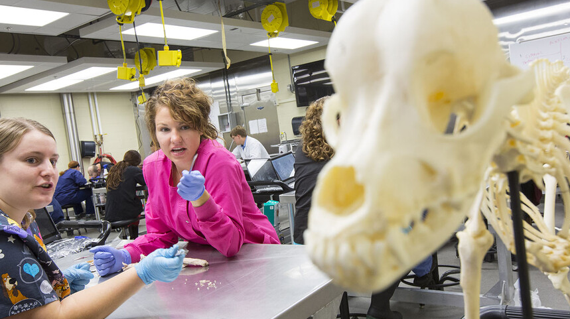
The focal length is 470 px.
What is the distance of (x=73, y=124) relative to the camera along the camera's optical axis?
10.3 meters

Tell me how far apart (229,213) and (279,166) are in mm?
2517

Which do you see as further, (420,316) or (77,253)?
(420,316)

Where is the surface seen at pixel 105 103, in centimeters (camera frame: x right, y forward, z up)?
(-418, 1102, 130)

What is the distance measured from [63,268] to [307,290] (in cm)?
117

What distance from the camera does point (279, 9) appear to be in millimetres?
6327

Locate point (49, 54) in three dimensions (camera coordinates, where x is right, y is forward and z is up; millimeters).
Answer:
(-4136, 8328, 1838)

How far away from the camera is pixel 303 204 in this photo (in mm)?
2966

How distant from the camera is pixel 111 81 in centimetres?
913

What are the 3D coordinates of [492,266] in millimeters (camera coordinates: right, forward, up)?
(1751, 3932, -910)

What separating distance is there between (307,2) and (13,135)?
7613 mm

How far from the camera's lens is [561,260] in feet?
3.10

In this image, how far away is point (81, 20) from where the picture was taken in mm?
5450

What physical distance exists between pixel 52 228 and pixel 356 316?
6.79ft

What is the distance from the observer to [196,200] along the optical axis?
5.37 feet

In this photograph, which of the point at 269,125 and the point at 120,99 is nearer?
the point at 269,125

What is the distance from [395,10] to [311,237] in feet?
0.89

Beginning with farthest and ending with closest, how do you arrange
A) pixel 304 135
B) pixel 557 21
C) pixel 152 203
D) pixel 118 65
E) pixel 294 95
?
1. pixel 294 95
2. pixel 118 65
3. pixel 557 21
4. pixel 304 135
5. pixel 152 203

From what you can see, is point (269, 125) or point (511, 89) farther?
point (269, 125)

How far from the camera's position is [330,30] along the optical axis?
8262 mm

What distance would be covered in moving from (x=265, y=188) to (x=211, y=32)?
323cm

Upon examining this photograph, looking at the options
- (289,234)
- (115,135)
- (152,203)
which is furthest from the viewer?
(115,135)

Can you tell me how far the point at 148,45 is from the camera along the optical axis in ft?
29.6
